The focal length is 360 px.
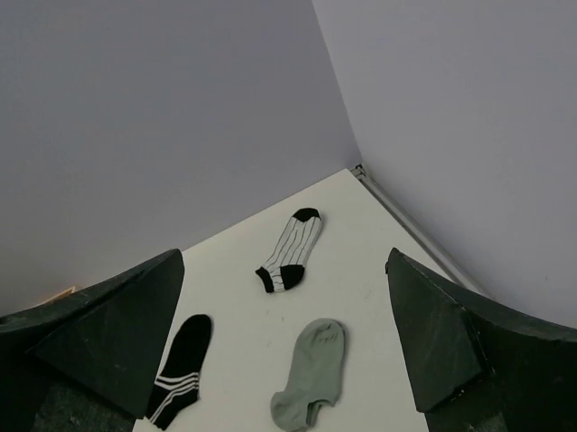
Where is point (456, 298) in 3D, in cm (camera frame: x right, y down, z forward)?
(4.4, 2.2, 9.3)

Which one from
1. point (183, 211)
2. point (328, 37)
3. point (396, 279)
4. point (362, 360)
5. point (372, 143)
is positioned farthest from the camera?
point (183, 211)

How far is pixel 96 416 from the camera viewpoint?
0.09m

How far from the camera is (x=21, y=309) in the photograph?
2.792ft

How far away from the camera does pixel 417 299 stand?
11.1 centimetres

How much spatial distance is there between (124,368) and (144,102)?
66.1cm

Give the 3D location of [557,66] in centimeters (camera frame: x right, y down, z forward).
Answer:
(19.5, -10.8, 25.1)

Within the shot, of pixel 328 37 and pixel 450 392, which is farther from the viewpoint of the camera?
pixel 328 37

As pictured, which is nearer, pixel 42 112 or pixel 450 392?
pixel 450 392

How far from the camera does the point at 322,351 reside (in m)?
0.52

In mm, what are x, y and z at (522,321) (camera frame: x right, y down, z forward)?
(51, 23, 76)

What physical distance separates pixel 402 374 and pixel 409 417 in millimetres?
54

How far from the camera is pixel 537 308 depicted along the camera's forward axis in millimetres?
430

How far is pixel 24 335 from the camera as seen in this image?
66 mm

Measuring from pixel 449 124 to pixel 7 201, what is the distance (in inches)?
31.41

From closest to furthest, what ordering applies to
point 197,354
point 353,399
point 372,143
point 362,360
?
1. point 353,399
2. point 362,360
3. point 197,354
4. point 372,143

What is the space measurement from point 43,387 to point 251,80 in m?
0.70

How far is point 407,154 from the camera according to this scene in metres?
0.58

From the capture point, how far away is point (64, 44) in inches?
23.11

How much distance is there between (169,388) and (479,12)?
2.141 feet

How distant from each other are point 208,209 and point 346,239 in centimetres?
33.4

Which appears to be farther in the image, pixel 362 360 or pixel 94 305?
pixel 362 360

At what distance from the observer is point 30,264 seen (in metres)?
0.79
